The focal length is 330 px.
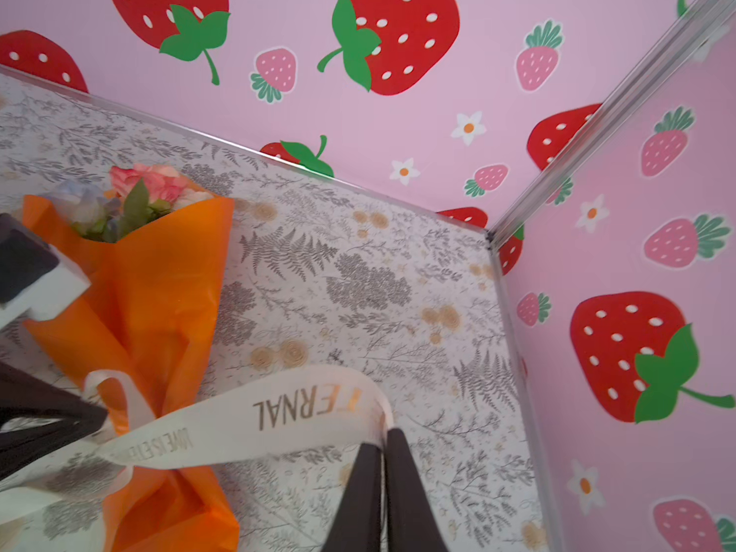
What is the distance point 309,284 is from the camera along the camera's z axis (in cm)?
53.0

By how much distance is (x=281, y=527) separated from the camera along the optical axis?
1.208ft

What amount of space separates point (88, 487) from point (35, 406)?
18.5 centimetres

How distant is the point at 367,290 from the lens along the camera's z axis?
0.56m

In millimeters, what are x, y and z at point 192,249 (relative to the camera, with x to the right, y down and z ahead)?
(-194, -29, 380)

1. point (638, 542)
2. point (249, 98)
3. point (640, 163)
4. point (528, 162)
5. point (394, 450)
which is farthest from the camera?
point (528, 162)

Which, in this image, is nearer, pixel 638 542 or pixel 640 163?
pixel 638 542

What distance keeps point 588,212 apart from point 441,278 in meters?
0.28

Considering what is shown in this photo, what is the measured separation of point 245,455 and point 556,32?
630 millimetres

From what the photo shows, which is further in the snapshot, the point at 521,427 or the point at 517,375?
the point at 517,375

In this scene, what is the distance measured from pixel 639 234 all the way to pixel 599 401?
240 millimetres

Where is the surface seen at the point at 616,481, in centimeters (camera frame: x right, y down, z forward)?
(33.5, 25.8, 44.1)

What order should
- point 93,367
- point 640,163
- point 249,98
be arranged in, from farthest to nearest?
point 249,98, point 640,163, point 93,367

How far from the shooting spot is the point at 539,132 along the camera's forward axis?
0.60 m

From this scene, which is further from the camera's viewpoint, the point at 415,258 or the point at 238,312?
the point at 415,258

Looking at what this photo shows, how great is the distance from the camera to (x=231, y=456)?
12.8 centimetres

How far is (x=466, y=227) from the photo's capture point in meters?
0.76

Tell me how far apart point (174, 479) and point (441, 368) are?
1.200ft

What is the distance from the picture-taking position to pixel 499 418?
523mm

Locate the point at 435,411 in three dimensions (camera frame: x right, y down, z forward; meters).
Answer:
(0.101, 0.185, 0.493)

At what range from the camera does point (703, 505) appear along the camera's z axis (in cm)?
35.1

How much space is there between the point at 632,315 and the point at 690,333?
7.3 centimetres

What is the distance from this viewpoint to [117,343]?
1.021ft
